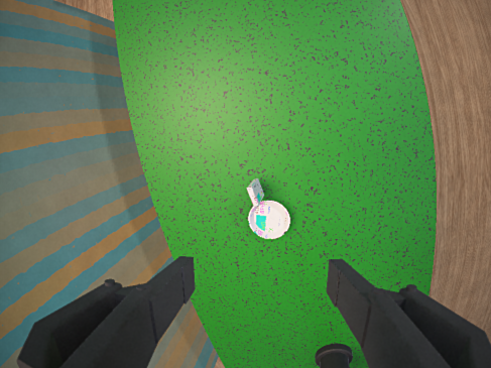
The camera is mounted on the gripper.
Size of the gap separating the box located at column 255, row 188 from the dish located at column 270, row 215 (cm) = 0.6cm
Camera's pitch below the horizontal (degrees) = 71 degrees
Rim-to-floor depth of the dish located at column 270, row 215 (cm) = 1.1cm
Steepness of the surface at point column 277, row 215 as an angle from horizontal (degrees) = 0 degrees
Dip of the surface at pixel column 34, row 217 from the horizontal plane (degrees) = 90 degrees
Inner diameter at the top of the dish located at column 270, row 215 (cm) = 6.5cm
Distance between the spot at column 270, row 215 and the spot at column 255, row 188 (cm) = 6.7cm
